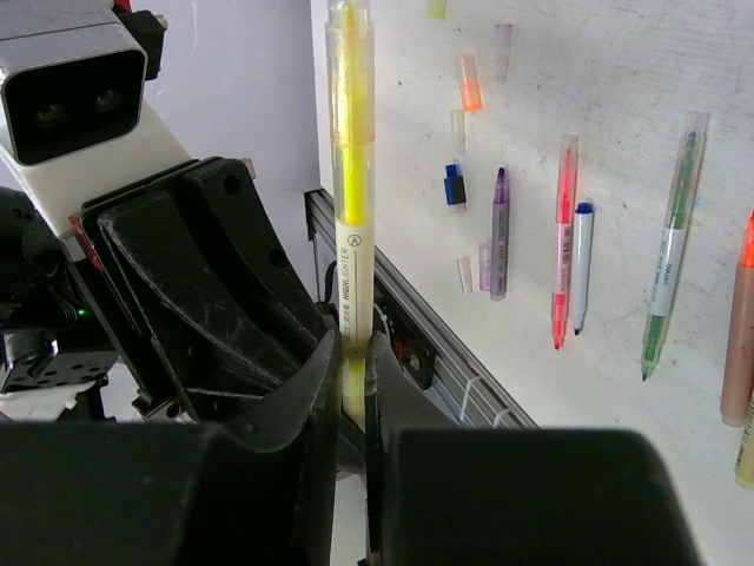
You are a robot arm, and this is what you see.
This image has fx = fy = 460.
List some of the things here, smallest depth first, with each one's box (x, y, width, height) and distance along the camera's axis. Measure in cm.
- clear pen cap: [666, 112, 43, 117], 20.9 cm
- green highlighter: [642, 112, 67, 269], 21.7 cm
- blue marker: [571, 202, 23, 134], 27.4 cm
- clear pen cap: [495, 24, 20, 57], 30.3 cm
- purple pen cap: [494, 167, 16, 37], 33.9 cm
- orange marker: [458, 54, 24, 58], 34.2 cm
- purple marker: [490, 167, 20, 134], 36.5 cm
- clear pen cap: [450, 110, 17, 43], 37.0 cm
- clear pen cap: [479, 239, 12, 52], 37.7 cm
- clear pen cap: [457, 255, 17, 40], 41.4 cm

